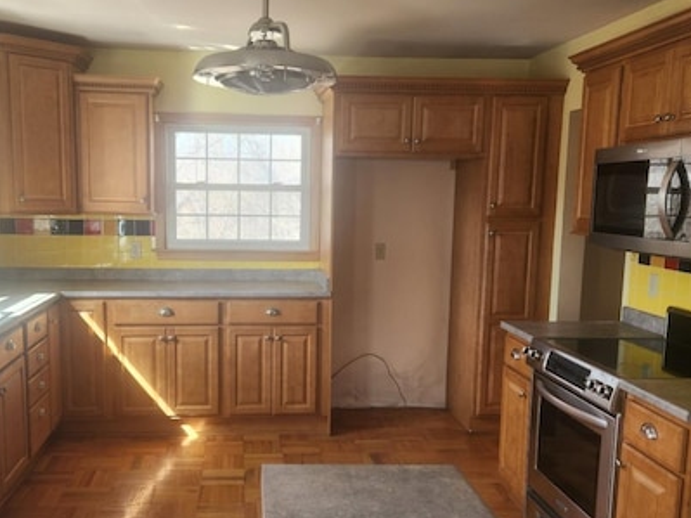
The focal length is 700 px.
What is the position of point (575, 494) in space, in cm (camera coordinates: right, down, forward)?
(85, 87, 263)

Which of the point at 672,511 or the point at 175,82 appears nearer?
the point at 672,511

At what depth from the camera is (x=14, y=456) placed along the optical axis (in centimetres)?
305

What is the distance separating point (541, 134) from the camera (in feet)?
13.7

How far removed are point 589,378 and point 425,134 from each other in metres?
1.99

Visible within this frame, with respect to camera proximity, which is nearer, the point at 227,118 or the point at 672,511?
the point at 672,511

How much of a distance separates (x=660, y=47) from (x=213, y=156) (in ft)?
8.72

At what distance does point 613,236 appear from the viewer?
2886mm

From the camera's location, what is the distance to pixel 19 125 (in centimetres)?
379

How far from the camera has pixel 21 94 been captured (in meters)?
3.77

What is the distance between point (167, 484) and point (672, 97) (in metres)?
2.74

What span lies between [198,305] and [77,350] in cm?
74

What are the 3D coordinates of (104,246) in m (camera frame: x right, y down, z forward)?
(-1.51, -0.08, 4.33)

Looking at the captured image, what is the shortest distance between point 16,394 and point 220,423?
133 cm

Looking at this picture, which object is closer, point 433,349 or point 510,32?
point 510,32

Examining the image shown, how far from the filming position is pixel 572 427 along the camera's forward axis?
2.66 meters

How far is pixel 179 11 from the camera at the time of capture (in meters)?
3.35

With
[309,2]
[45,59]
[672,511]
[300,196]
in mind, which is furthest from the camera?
[300,196]

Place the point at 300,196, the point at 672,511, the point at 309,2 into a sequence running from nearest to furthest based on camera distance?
the point at 672,511 → the point at 309,2 → the point at 300,196

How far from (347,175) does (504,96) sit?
1041 mm

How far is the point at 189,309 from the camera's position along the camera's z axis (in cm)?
395

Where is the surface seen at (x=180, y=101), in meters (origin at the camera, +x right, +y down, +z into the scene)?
(-1.02, -0.97, 4.36)

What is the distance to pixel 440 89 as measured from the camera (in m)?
4.08
